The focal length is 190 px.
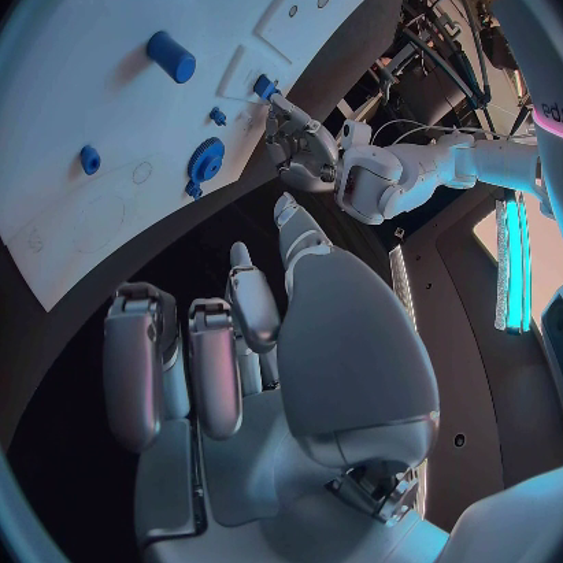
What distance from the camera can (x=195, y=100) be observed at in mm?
145

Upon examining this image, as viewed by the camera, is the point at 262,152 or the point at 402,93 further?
the point at 402,93

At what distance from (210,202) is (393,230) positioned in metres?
2.99

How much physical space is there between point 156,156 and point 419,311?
7.626 ft

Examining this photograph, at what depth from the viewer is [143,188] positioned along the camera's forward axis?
170 mm

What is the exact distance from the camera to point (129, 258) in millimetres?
237

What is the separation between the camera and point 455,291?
4.634ft

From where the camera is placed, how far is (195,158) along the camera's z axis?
211mm

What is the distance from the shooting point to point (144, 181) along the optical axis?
0.17m

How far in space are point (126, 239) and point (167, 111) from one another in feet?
0.48

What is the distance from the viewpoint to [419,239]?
2313 millimetres

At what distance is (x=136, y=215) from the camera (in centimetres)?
18.8

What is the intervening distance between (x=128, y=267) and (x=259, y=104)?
0.984ft

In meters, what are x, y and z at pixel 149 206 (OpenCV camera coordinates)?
(-0.175, -0.079, 0.202)

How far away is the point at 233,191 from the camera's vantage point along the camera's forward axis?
45.5 centimetres

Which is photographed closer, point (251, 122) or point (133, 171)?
point (133, 171)

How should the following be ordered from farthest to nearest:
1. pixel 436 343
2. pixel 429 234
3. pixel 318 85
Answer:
pixel 429 234, pixel 436 343, pixel 318 85

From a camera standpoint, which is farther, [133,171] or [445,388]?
[445,388]

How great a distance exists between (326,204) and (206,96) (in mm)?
1698

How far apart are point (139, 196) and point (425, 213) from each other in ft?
11.00

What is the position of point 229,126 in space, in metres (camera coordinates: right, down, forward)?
(-0.078, -0.181, 0.229)

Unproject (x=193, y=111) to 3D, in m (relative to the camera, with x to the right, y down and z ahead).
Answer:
(-0.097, -0.147, 0.155)

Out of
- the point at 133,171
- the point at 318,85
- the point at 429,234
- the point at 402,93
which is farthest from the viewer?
the point at 429,234
